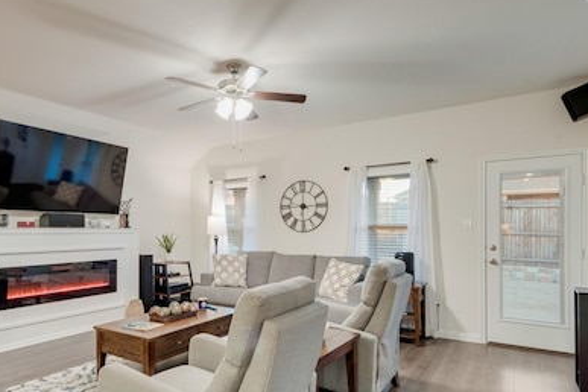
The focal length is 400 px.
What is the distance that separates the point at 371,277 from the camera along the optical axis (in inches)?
112

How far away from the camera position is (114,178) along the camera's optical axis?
4982mm

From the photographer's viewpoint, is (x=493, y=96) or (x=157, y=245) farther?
(x=157, y=245)

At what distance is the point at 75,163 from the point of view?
4409mm

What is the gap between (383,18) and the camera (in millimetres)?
2846

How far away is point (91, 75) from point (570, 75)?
4306mm

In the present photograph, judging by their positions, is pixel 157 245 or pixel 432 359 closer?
pixel 432 359

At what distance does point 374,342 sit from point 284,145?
12.3ft

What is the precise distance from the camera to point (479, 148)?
4812 mm

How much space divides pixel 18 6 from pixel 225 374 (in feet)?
8.31

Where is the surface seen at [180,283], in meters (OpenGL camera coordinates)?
(-1.78, -1.36, -5.88)

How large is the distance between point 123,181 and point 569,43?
4812 mm

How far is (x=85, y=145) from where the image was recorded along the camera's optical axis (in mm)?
4502

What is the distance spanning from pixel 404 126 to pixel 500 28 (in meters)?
2.11

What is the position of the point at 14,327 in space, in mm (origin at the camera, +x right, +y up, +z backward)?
(-2932, -1373, -3700)

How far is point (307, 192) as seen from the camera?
18.7ft

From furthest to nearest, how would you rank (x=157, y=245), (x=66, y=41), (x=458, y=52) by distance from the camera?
(x=157, y=245) → (x=458, y=52) → (x=66, y=41)

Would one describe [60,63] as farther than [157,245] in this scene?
No

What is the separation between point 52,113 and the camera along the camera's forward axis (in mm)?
4119

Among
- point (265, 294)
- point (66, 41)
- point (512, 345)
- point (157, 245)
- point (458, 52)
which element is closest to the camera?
point (265, 294)

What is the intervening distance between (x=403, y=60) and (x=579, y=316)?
7.95 feet

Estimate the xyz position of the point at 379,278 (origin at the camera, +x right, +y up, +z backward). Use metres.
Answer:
(0.56, -0.58, -2.83)

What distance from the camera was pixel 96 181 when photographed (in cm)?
473
